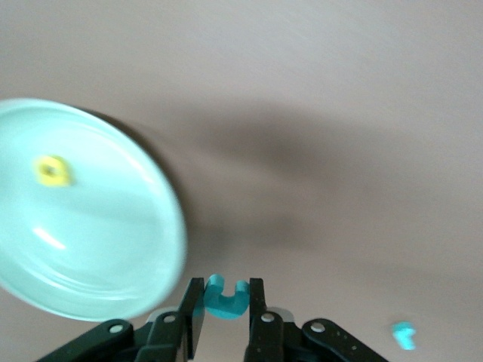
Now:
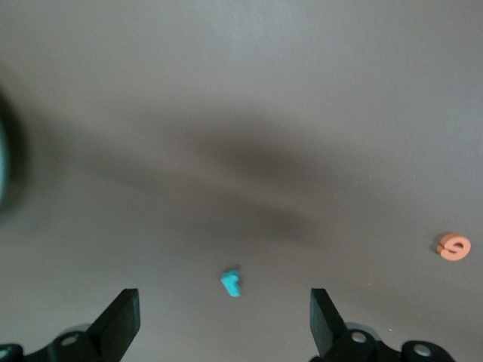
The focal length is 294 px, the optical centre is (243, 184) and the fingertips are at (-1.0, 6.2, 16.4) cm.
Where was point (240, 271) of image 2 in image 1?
[411, 323]
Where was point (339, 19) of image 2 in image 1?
out of view
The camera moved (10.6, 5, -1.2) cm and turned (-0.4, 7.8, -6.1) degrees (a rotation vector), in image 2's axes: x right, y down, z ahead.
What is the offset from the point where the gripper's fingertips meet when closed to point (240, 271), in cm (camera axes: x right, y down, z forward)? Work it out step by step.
Match in image 1: (411, 323)
Lens distortion: small
Corrected for the turn = (411, 323) rotated by (0.4, -7.8, 6.1) degrees = (347, 326)
Disparity in x = 347 - 240 = 107 px
Pixels from centre = 347 - 243 = 104 px
Depth = (focal length * move right - pixels from centre * move ahead) / disparity = (294 * 10.6 - 104 * (-1.2)) / 107 = (3116.4 - (-124.8)) / 107 = 3241.2 / 107 = 30.3 cm
Right of the camera = (x - centre x) * depth / focal length = (240 - 243) * 30.3 / 294 = -0.3 cm
Down from the camera = (y - centre y) * depth / focal length = (271 - 184) * 30.3 / 294 = 9.0 cm
From the fingertips = (right, down, depth) - fingertips = (-0.3, 9.0, 30.3) - (-1.0, 6.2, 16.4) = (0.7, 2.8, 13.9) cm
If I closed now, would that point be between the fingertips? no
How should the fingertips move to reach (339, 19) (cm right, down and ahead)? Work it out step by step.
Match in image 1: out of view, so can't triangulate
Depth ≈ 21.4 cm
Right of the camera ≈ 7.0 cm
Down from the camera ≈ -12.2 cm
From the fingertips = (right, down, depth) - fingertips = (7.0, -12.2, 21.4) - (-1.0, 6.2, 16.4) = (8.0, -18.4, 5.0) cm
If I closed now, would that point be between the fingertips? no
